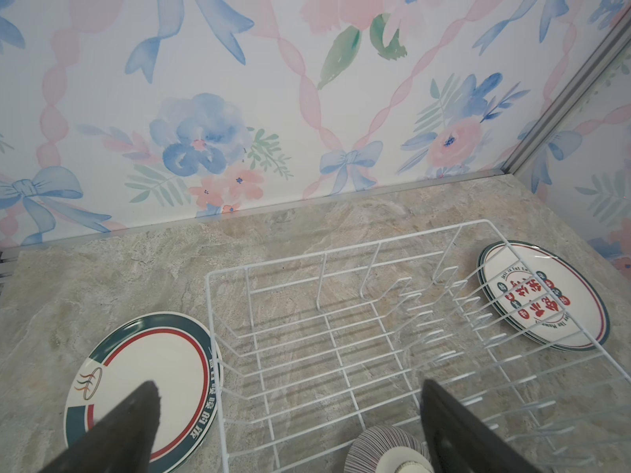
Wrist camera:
Does a move to the right take the gripper away from the green-rimmed plate at [157, 349]?
A. No B. Yes
=> B.
To bring the green-rimmed plate at [157, 349] to the dish rack at [333, 327], should the robot move it toward the left or the right side of the image?
A. left B. right
=> B.
Is the gripper's fingertip position past the dish rack at [333, 327] after moving 5 inches forward?
A. Yes B. No
=> B.
